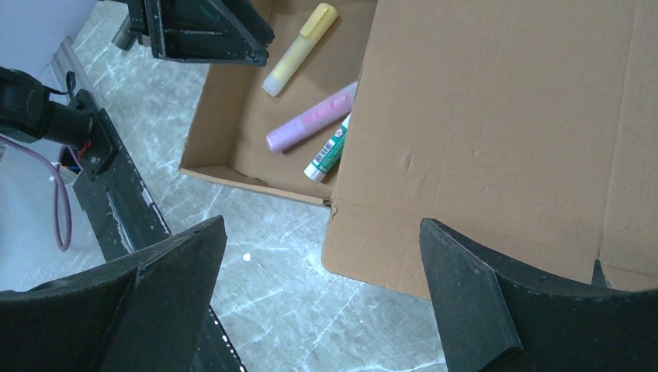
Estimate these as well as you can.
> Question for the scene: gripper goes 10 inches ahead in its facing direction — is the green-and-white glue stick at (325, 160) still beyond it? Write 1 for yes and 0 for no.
0
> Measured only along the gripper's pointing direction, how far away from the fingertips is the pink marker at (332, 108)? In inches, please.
7.5 inches.
